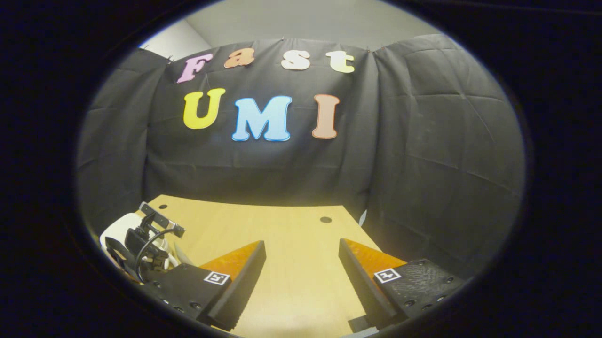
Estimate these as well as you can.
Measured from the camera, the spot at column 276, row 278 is twenty-nine centimetres away.
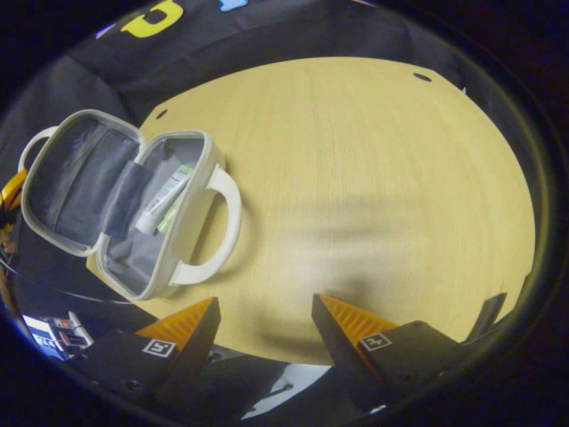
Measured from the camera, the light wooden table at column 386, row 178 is twenty-three centimetres away.
